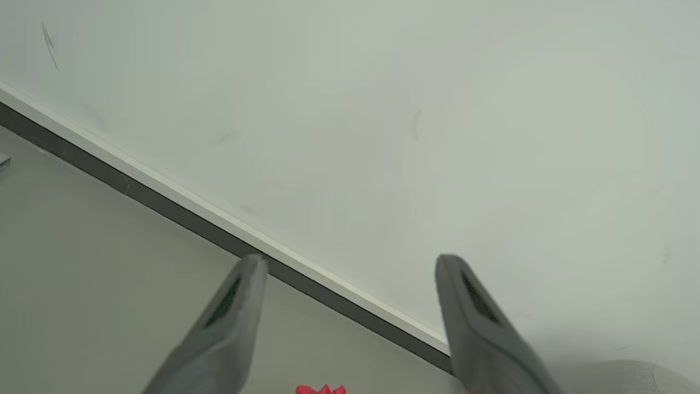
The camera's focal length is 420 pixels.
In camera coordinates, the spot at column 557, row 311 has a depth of 0.72 m.
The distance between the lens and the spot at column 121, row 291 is 0.58 m.
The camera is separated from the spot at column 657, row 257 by 0.64 m.
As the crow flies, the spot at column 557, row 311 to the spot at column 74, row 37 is 0.86 m.
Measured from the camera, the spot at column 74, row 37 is 0.58 m away.
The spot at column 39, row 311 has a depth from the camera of 0.49 m.
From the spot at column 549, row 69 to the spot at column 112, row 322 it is 0.64 m.
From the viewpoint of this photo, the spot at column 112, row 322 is 0.54 m away.
